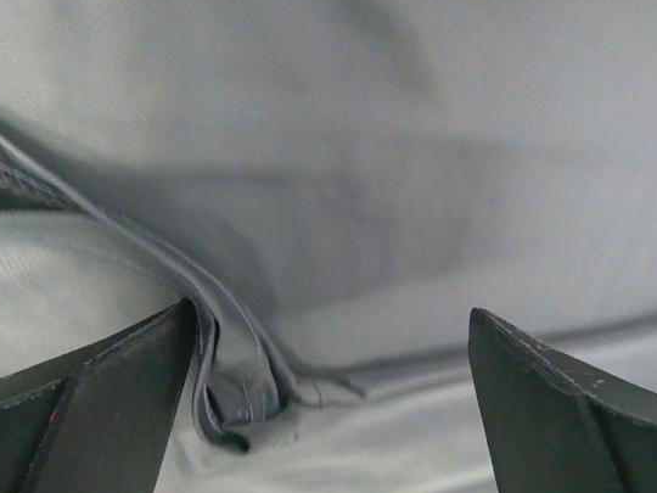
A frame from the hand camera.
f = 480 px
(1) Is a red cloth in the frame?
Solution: no
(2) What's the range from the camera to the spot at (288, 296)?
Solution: 163 millimetres
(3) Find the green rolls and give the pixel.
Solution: not visible
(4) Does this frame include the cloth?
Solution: yes
